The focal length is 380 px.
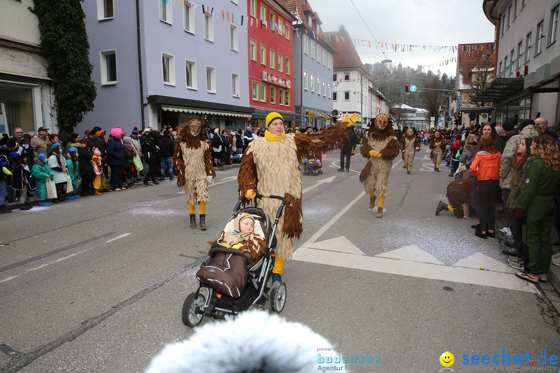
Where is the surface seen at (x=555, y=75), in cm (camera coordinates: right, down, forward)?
(533, -215, 746)

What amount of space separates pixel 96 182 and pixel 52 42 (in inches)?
286

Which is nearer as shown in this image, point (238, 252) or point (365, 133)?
point (238, 252)

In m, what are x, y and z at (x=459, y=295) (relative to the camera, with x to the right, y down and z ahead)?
(2.03, 1.23, 4.35)

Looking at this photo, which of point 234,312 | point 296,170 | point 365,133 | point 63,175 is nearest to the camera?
point 234,312

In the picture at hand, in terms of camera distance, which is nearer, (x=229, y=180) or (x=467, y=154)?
(x=467, y=154)

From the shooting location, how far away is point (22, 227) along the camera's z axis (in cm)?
770

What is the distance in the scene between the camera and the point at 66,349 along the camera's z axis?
3.24 metres

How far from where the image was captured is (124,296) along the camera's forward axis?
4270 mm

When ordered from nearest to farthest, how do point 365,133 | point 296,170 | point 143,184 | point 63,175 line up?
1. point 296,170
2. point 365,133
3. point 63,175
4. point 143,184

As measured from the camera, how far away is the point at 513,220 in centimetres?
546

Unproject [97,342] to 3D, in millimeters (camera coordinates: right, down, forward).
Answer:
(-1579, 1355, 3336)

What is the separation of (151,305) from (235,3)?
2646 centimetres

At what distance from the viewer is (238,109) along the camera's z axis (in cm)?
2686

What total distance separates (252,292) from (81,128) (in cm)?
2080

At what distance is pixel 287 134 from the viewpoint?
4.62 m

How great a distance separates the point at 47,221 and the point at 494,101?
2392 cm

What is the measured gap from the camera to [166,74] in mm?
21172

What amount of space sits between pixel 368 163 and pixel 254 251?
550 centimetres

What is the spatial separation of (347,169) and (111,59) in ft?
45.7

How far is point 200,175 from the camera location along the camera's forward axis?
716 cm

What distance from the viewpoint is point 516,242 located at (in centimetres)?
555

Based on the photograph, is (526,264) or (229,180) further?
(229,180)
